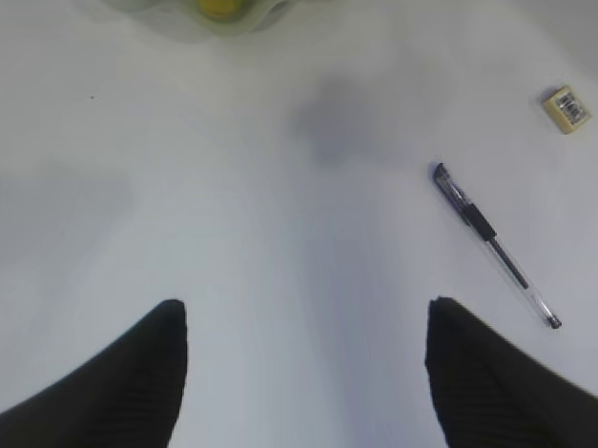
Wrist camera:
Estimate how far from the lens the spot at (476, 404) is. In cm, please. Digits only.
9.2

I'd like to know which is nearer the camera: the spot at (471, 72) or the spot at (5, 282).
spot at (5, 282)

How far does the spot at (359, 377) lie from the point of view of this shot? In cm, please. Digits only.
34.2

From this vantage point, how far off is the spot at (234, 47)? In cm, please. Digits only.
35.3

